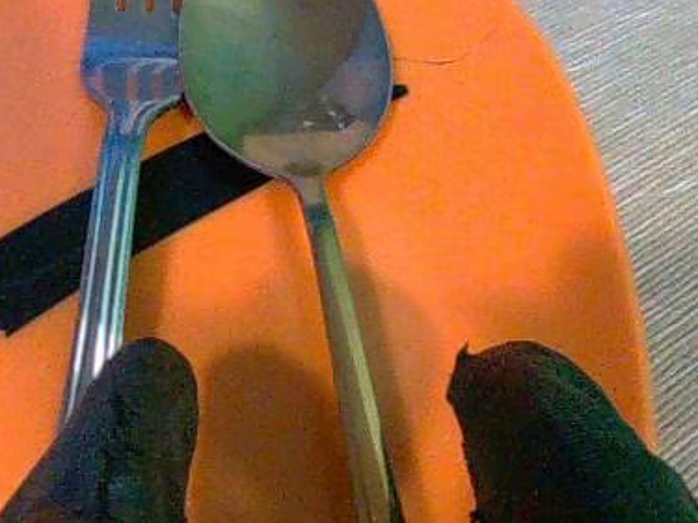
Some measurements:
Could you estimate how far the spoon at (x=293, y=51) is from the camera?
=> 5.7 inches
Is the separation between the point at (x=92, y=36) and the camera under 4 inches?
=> No
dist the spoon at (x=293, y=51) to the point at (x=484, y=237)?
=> 2.0 inches
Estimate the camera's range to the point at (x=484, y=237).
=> 5.6 inches
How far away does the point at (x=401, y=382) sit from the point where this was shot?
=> 4.9 inches
